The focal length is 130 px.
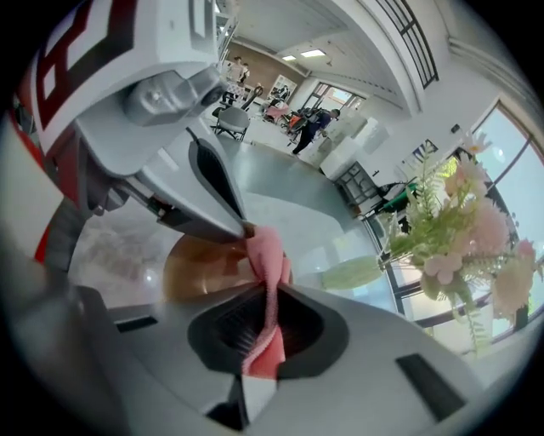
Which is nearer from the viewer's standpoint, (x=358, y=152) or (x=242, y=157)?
(x=242, y=157)

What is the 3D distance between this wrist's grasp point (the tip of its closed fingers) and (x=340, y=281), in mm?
172

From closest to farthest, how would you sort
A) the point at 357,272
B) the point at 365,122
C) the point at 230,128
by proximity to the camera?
1. the point at 357,272
2. the point at 230,128
3. the point at 365,122

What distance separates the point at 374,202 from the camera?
7.220ft

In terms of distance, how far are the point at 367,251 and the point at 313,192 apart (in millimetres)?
1512

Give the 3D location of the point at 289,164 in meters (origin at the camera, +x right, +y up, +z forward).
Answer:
(0.327, 1.042, 2.347)

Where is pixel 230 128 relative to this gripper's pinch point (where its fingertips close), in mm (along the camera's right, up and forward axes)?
(-607, 1387, 1500)

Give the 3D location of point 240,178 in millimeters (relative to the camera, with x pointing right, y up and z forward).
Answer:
(-385, 493, 1498)

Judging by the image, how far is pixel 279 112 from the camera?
3.801m

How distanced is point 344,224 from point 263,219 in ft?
7.243

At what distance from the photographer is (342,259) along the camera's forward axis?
0.328 metres

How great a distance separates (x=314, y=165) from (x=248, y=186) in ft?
8.410

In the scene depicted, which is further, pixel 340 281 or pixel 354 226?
pixel 354 226

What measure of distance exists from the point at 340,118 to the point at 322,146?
0.875m

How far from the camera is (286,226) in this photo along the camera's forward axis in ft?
0.928

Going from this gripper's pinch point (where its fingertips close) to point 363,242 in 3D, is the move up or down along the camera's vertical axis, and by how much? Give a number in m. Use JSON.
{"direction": "down", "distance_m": 0.390}

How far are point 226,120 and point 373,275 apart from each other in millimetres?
2133

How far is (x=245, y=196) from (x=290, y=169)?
2170 millimetres

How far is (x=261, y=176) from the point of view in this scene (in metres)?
1.700

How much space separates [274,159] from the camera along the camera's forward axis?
2183 mm

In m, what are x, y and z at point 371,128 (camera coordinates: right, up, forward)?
(2.069, 1.887, 1.929)

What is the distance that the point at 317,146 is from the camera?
3.229 metres

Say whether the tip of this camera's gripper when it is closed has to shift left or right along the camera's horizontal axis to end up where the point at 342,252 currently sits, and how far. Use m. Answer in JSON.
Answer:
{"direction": "right", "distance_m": 0.211}

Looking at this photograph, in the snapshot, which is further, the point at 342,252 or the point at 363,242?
the point at 363,242

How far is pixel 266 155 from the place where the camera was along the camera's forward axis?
212.7 centimetres

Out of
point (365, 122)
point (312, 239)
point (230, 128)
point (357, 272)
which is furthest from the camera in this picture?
point (365, 122)

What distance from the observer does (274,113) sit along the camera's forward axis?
12.478ft
